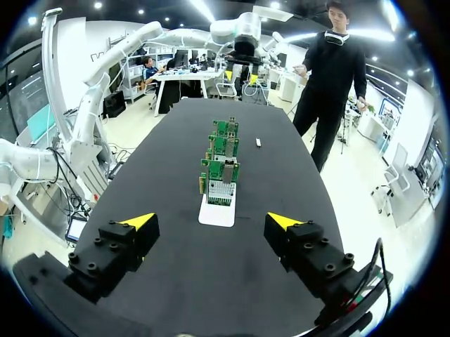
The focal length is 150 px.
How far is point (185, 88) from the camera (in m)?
2.456
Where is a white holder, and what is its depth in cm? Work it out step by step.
Location: (213, 214)
Opposite edges: (200, 206), (235, 209)
Apparent span = √((235 − 200)² + (209 − 206)²) = 35 px
Real span ≈ 8.0 cm
Distance = focal length × real span ÷ apparent span = 150 × 8.0 ÷ 35 = 34.3 cm
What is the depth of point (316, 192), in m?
0.369
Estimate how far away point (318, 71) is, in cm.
75.7
